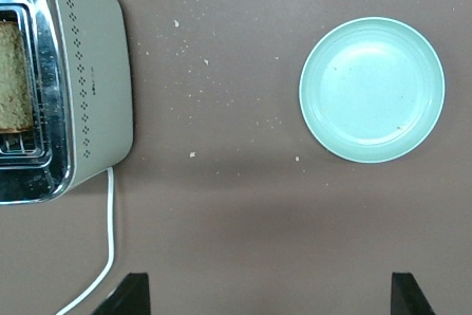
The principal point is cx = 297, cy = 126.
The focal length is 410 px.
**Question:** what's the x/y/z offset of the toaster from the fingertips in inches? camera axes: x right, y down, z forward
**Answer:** (-8.7, -6.7, 9.6)

